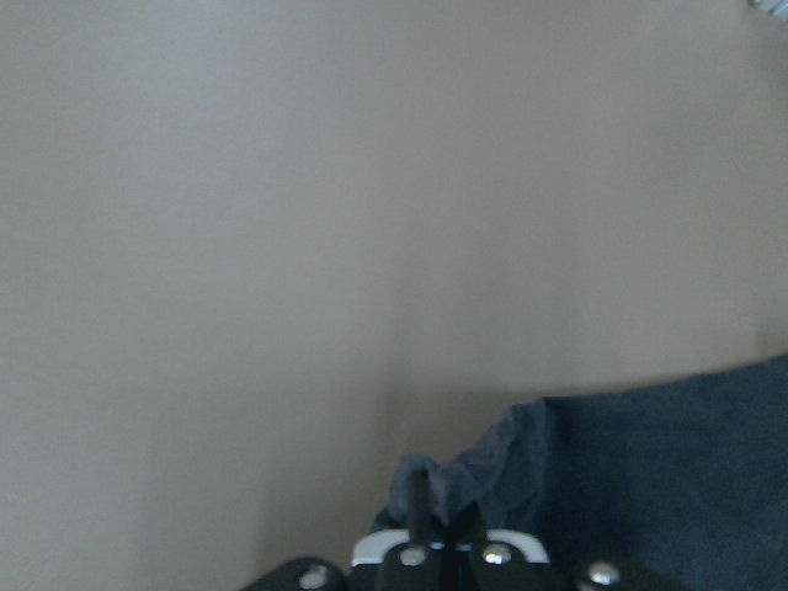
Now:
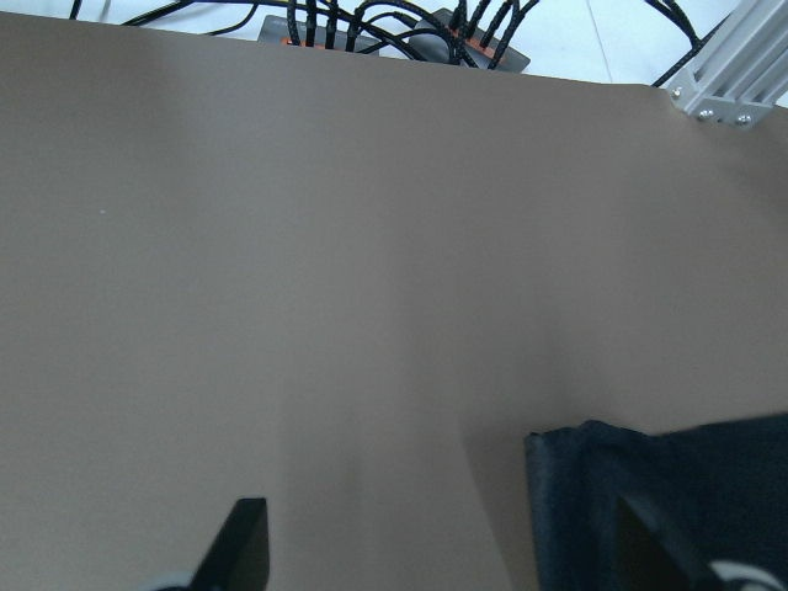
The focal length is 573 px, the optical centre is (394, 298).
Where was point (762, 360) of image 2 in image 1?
out of view
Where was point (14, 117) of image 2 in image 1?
out of view
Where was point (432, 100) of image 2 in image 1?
out of view
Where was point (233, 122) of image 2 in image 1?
out of view
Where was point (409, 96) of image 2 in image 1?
out of view
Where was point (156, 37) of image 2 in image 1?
out of view
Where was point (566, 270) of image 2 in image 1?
[698, 36]
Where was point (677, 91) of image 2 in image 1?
out of view
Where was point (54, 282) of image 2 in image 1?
out of view
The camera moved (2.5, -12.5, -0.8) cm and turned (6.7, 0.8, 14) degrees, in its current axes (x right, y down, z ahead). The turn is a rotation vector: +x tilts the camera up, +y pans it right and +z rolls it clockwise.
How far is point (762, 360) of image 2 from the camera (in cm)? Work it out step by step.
Match in image 1: out of view, so can't triangulate
Depth ≈ 34.5 cm
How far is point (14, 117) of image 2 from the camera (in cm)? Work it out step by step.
Match in image 1: out of view, so can't triangulate
Depth ≈ 30.6 cm
